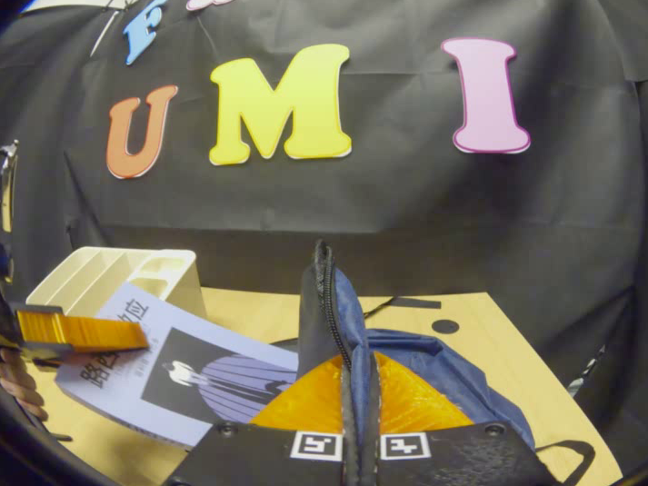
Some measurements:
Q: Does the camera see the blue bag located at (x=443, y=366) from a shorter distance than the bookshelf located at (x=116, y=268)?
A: Yep
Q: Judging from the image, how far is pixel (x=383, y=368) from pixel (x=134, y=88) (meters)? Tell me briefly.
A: Straight-line distance, pixel (x=383, y=368) to pixel (x=134, y=88): 1.011 meters.
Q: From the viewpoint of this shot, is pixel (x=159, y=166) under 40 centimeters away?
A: Nope
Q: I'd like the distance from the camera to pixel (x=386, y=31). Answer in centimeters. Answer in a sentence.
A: Measured from the camera, pixel (x=386, y=31) is 49.3 centimeters away.
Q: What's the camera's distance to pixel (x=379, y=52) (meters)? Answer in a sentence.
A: The depth of pixel (x=379, y=52) is 0.512 meters.
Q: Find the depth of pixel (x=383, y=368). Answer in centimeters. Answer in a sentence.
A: The depth of pixel (x=383, y=368) is 12.1 centimeters.
